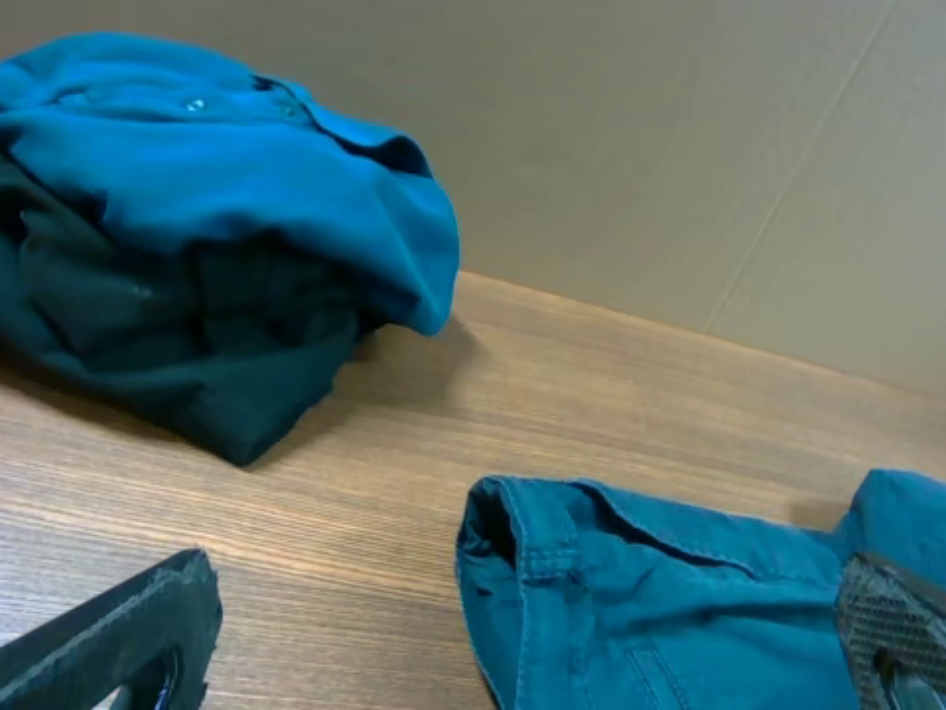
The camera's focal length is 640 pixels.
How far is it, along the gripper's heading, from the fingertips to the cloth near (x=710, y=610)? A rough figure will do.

approx. 15cm

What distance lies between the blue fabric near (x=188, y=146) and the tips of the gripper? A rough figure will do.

approx. 32cm

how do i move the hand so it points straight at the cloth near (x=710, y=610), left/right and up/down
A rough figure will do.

8cm to the right, then 17cm down

